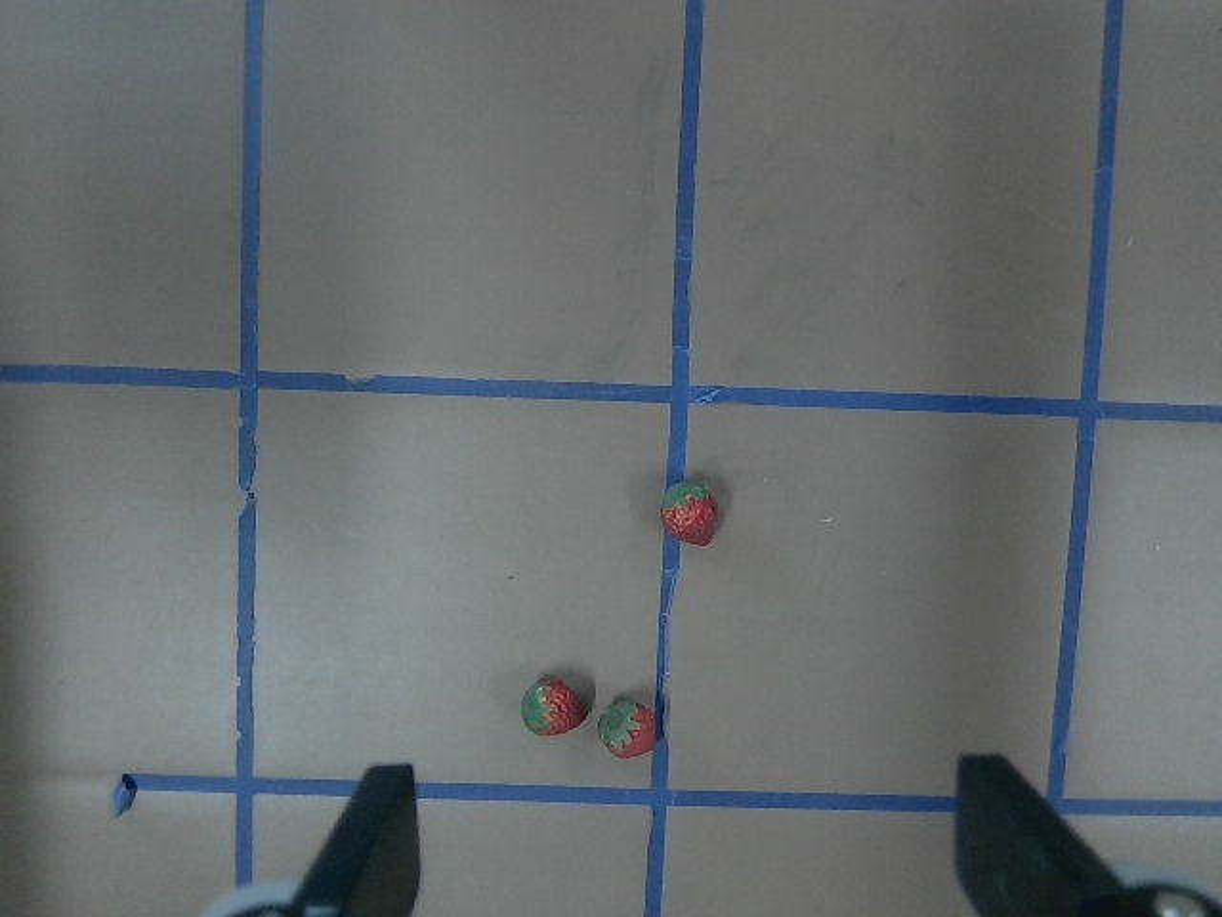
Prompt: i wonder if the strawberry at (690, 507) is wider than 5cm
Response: no

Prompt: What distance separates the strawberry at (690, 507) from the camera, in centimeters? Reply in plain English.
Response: Somewhere near 48.0cm.

